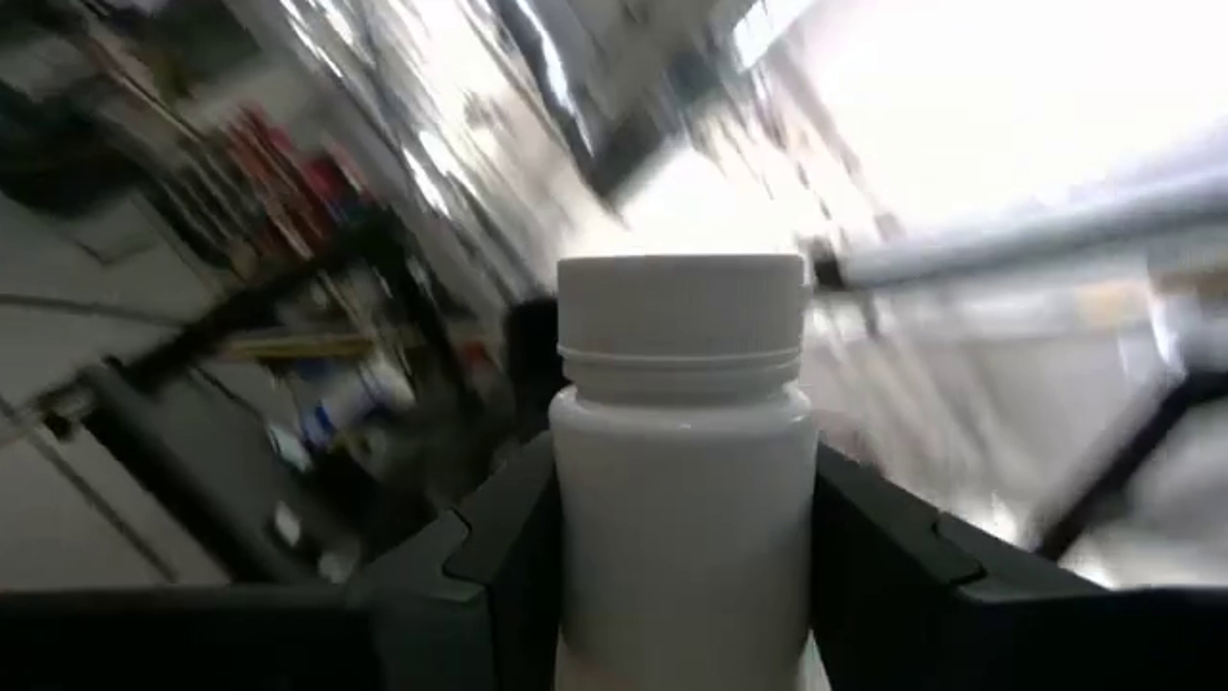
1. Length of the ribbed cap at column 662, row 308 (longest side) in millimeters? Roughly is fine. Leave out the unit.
32
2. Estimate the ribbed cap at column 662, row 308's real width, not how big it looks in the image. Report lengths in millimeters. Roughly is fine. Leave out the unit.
13
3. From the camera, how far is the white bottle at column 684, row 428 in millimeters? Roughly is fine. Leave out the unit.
76
